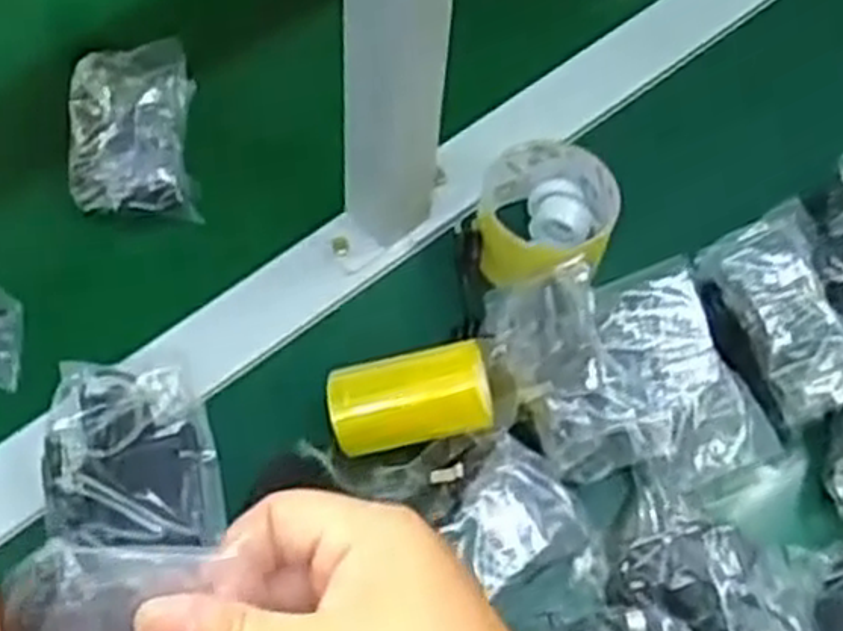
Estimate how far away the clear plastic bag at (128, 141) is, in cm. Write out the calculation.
Edges: (159, 39), (159, 215)
True span: about 11.7 cm
Apparent span = 215 - 39 = 176 px
Focal length: about 1110 px
Depth = focal length * true span / apparent span = 1110 * 11.7 / 176 = 73.8 cm
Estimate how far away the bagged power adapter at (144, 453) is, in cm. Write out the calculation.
Edges: (42, 455), (218, 456)
True span: about 9.8 cm
Apparent span = sqrt((218 - 42)^2 + (456 - 455)^2) = 176 px
Depth = focal length * true span / apparent span = 1110 * 9.8 / 176 = 61.8 cm
